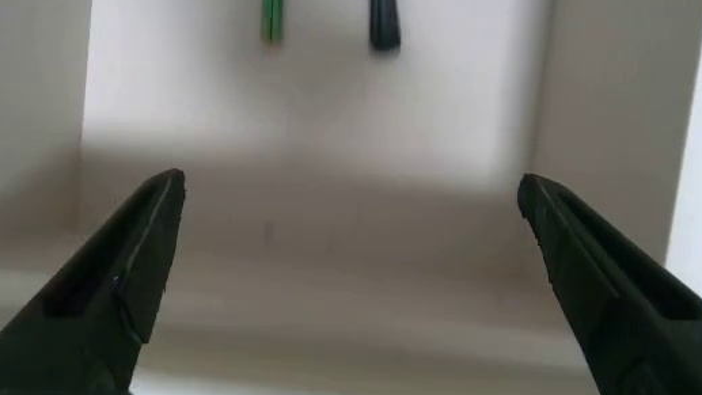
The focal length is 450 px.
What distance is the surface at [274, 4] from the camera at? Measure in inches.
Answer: Roughly 12.3 inches.
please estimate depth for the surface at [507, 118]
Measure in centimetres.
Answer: I'd say 32.9 centimetres.
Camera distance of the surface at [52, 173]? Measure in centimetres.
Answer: Close to 29.2 centimetres.
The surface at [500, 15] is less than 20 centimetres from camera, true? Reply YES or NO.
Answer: NO
